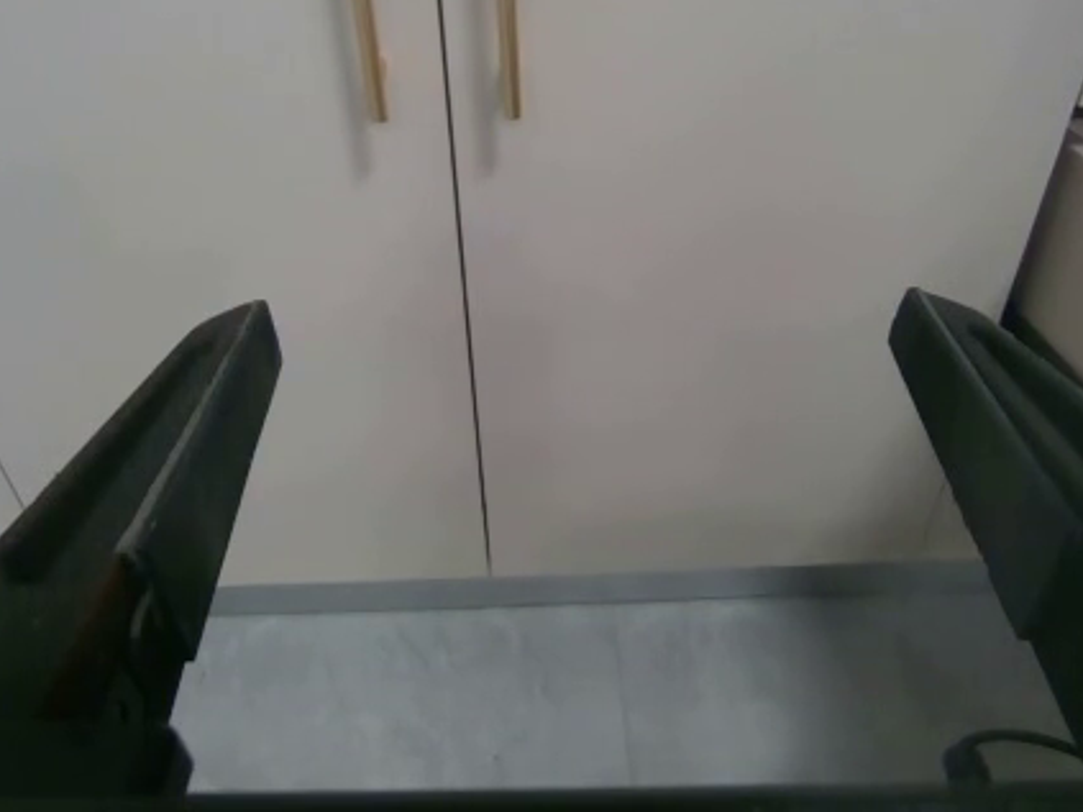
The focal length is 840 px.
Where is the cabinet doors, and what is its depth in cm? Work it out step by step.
Pixel: (738, 224)
Opposite edges: (464, 231), (1027, 231)
Size in pixels = 1027 − 464 = 563 px
Physical size ≈ 39.5 cm
Distance = focal length × physical size ÷ size in pixels = 840 × 39.5 ÷ 563 = 58.9 cm
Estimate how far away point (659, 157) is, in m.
0.55
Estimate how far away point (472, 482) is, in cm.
71.8
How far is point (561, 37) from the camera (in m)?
0.50
